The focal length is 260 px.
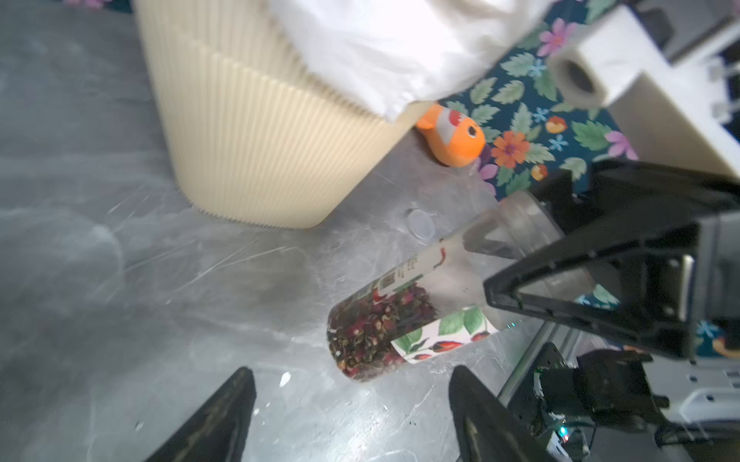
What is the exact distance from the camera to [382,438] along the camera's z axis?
0.956 feet

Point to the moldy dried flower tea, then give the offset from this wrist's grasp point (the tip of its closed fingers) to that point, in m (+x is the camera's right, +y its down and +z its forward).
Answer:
[376,332], offset (0.013, 0.015, 0.086)

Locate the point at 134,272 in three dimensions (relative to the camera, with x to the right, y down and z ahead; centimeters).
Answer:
(-21.3, 3.6, 24.7)

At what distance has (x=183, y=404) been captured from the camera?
22.5cm

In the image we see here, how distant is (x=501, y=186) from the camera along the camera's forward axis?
0.71 meters

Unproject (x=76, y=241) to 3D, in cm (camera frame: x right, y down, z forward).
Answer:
(-25.7, 0.8, 23.6)

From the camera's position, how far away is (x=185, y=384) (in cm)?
23.1

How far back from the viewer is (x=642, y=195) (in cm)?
10.5

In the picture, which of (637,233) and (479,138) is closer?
(637,233)

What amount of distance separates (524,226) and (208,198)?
289mm

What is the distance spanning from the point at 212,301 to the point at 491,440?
273 mm

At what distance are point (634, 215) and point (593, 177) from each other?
4.2 cm

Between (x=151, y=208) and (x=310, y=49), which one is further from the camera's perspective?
(x=151, y=208)

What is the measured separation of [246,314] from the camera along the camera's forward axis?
27.8cm

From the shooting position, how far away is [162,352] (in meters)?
0.23

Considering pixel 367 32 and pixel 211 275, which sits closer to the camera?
pixel 367 32

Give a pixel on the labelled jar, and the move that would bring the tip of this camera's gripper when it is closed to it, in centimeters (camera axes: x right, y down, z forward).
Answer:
(440, 280), offset (4.9, -2.4, 5.9)

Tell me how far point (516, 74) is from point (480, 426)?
2.514ft

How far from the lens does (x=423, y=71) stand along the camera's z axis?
0.14m
